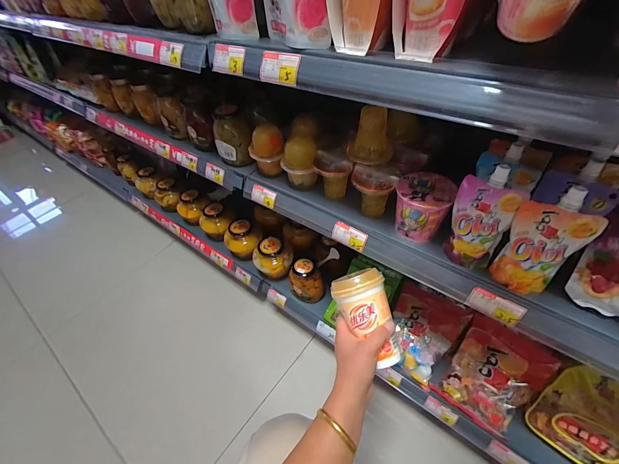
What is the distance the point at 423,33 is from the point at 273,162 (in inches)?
15.91

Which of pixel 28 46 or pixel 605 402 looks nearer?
pixel 605 402

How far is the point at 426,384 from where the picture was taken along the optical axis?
720 millimetres

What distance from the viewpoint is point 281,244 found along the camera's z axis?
932mm

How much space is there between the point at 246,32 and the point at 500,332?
0.807 m

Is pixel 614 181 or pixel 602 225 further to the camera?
pixel 614 181

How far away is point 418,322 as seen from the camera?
2.518 ft

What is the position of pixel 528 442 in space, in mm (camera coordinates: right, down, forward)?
(480, 466, 644)

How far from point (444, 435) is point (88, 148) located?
229.2cm

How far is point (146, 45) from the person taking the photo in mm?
662

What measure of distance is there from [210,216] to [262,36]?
712mm

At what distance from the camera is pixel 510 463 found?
2.078 feet

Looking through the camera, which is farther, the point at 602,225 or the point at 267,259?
the point at 267,259

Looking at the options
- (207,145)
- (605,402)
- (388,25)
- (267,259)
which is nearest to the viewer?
(388,25)

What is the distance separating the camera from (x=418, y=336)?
75.0cm

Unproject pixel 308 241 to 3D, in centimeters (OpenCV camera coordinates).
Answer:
(-0.6, 3.7, 106.0)

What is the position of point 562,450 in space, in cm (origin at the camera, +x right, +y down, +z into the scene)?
(52.4, 45.5, 60.8)

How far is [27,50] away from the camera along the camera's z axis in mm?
1717

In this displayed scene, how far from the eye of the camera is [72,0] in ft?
2.828

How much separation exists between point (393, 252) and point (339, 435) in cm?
30.5

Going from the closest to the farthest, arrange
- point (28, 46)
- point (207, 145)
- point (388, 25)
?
point (388, 25) → point (207, 145) → point (28, 46)

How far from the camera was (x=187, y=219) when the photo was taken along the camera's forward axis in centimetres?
118.4

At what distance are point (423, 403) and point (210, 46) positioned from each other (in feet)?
2.996
